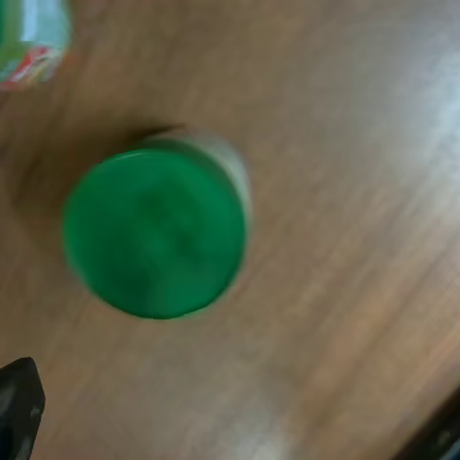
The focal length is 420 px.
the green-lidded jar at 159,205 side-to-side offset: left: 3.6 cm
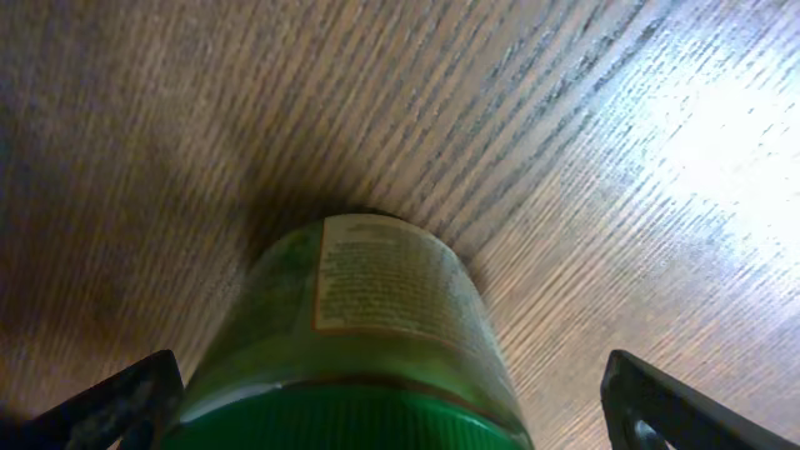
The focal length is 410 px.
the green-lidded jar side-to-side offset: left: 0.6 cm
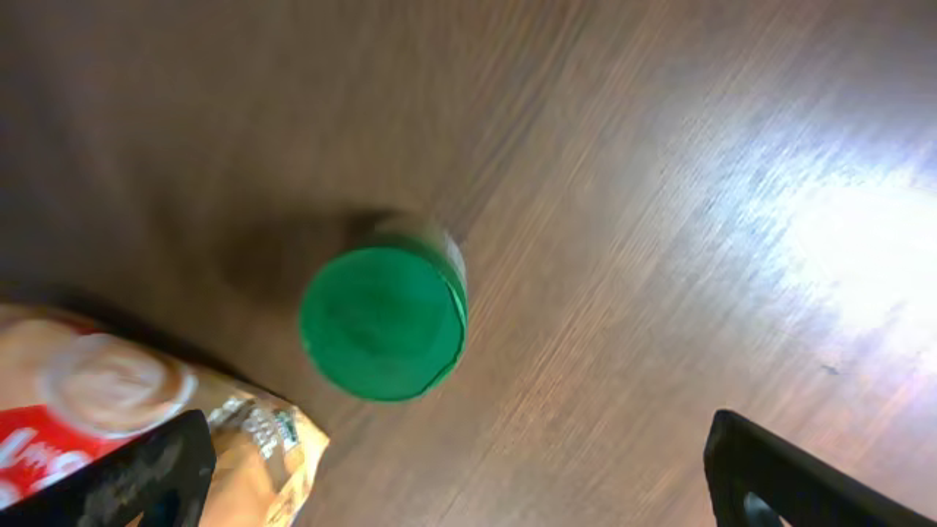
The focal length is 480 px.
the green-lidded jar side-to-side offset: left: 3.1 cm
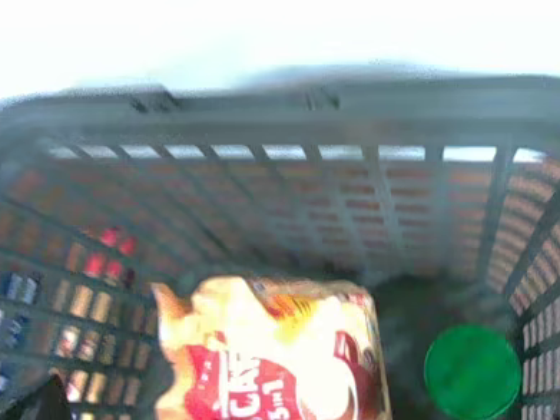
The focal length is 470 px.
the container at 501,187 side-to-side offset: right: 10.9 cm
